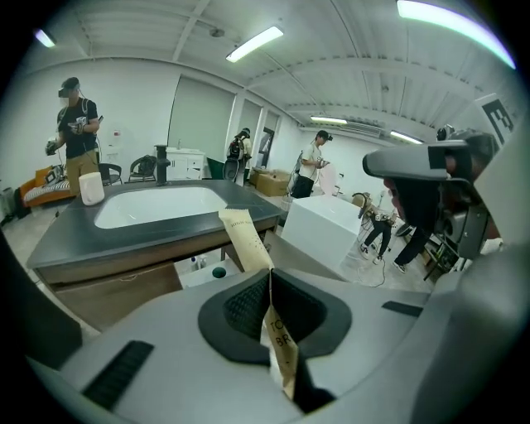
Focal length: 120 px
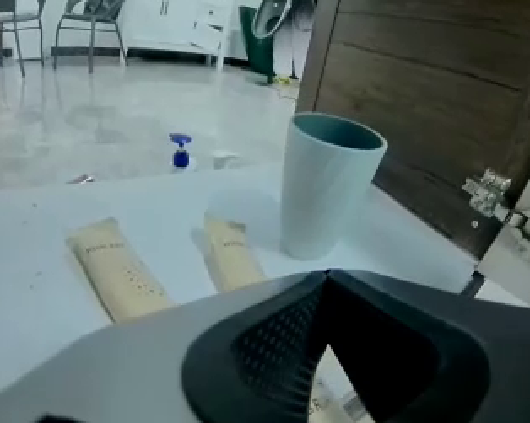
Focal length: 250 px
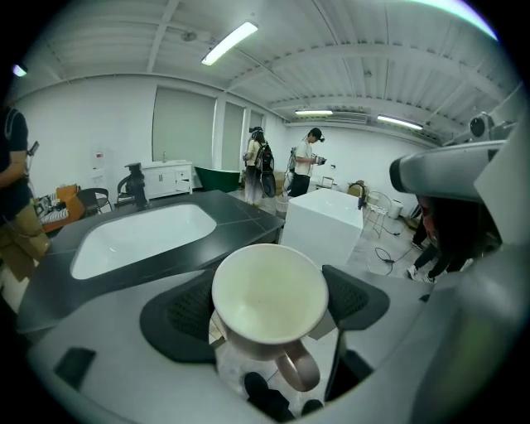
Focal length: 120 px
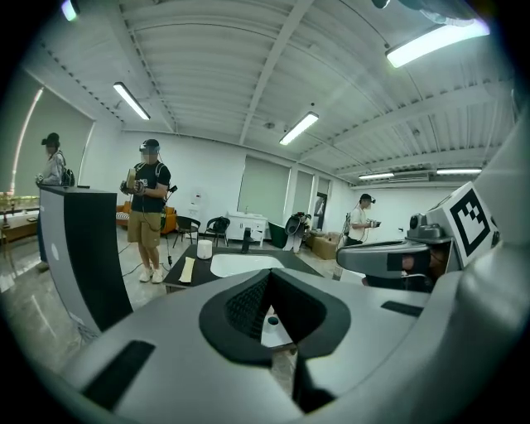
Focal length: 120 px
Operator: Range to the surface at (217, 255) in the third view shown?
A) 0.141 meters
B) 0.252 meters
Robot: B) 0.252 meters
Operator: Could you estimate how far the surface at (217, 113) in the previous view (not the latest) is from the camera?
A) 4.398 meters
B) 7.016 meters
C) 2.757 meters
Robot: C) 2.757 meters
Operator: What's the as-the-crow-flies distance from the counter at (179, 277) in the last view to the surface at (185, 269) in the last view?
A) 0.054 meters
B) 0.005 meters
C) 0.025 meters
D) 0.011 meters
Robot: A) 0.054 meters
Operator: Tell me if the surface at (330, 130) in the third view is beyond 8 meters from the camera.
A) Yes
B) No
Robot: B) No
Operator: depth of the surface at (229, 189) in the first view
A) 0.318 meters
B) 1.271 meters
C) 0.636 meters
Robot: C) 0.636 meters
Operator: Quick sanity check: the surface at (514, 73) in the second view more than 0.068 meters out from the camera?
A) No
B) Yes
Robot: B) Yes
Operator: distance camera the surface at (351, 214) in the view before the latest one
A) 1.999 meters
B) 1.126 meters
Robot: B) 1.126 meters
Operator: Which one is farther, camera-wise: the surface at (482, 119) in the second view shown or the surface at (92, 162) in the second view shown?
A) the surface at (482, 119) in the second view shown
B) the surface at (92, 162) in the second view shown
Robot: B) the surface at (92, 162) in the second view shown
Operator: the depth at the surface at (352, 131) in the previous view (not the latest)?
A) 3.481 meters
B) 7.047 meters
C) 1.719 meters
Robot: A) 3.481 meters
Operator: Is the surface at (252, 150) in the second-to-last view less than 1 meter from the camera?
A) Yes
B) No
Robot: B) No
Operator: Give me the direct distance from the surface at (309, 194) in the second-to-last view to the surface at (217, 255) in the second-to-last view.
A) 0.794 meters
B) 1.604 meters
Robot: B) 1.604 meters
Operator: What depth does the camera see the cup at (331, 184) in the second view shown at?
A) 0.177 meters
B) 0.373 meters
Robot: A) 0.177 meters
